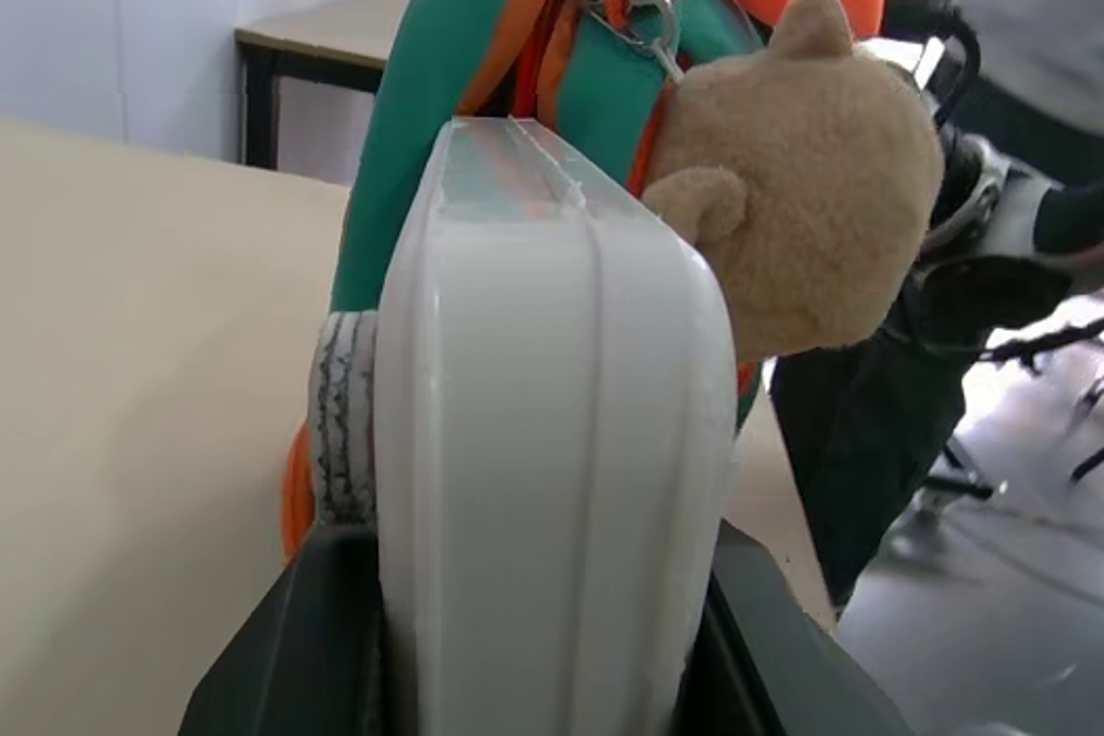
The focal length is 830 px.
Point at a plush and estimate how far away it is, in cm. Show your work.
Pixel: (797, 159)
Endpoints: (729, 59), (884, 317)
Apparent span = √((884 - 729)² + (317 - 59)²) = 301 px
Physical span ≈ 7.0 cm
Depth = focal length × physical span / apparent span = 830 × 7.0 / 301 = 19.3 cm
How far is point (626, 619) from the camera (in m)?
0.061
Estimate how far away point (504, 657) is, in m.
0.062
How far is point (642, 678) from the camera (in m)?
0.063
